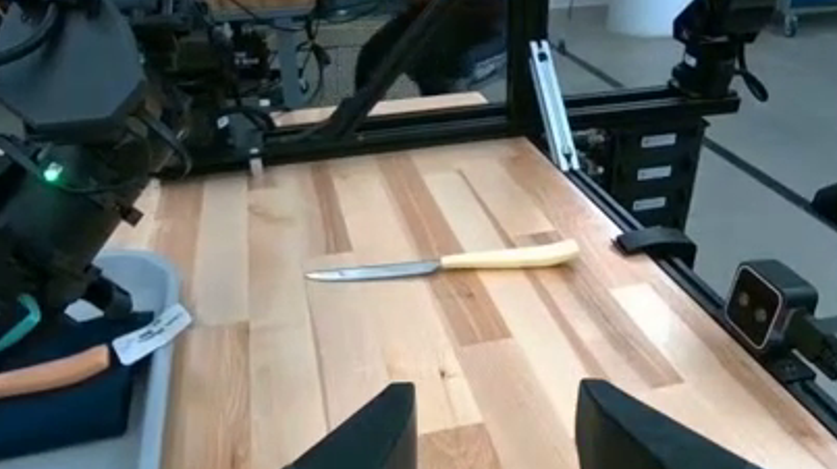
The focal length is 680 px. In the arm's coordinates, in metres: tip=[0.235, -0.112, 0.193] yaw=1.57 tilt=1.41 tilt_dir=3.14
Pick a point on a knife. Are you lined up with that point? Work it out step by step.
Knife: pixel (437, 262)
Where the gripper would land if it went straight down: below the image
Error right in the image ≈ -0.012 m
Error up in the image ≈ 0.399 m
Image right, in the arm's axes = (cos(yaw), sin(yaw)) = (cos(1.57), sin(1.57)) = (0.001, 1.000)
Image up, in the arm's axes = (-sin(yaw), cos(yaw)) = (-1.000, 0.001)
Move = error right × image right + error up × image up = -0.012 × (0.001, 1.000) + 0.399 × (-1.000, 0.001) = (-0.399, -0.012) m
Goal = tip + move = (0.235, -0.112) + (-0.399, -0.012) = (-0.164, -0.124) m
Length of the move = √((-0.399)² + (-0.012)²) = 0.399 m
Lined up (within 0.02 m)? 0.399 ≥ 0.02, so no
